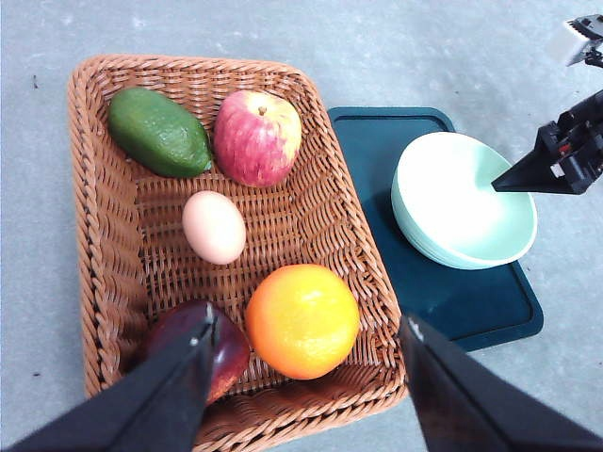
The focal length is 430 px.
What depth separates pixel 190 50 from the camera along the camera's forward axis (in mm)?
450

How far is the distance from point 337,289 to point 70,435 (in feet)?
0.743

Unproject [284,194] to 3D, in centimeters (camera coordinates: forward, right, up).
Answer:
(38.6, -2.7, 2.8)

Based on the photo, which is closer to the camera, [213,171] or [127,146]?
[127,146]

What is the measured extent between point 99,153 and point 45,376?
6.06 inches

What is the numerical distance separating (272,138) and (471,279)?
0.773ft

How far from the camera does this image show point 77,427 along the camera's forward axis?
0.073m

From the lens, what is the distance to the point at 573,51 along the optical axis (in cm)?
34.8

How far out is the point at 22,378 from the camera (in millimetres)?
274

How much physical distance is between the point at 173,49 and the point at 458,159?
12.28 inches

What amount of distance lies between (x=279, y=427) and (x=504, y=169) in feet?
1.044

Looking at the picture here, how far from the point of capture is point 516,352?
1.285ft

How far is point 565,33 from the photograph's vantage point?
35.2 centimetres

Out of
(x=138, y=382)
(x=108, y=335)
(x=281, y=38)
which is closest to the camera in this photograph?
(x=138, y=382)

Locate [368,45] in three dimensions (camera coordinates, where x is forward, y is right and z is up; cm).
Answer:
(54.3, 7.0, 22.7)

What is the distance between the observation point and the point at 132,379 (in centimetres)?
8.9

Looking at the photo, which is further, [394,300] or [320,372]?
[394,300]

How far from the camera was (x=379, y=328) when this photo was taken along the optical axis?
0.305 metres

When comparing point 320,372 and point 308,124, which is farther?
point 308,124

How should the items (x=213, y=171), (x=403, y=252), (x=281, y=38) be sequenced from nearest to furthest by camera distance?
(x=213, y=171) → (x=403, y=252) → (x=281, y=38)

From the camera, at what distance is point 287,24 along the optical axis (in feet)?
1.692

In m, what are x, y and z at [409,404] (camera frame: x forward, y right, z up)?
(0.340, 0.076, -0.142)

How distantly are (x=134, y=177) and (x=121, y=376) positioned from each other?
6.56 inches
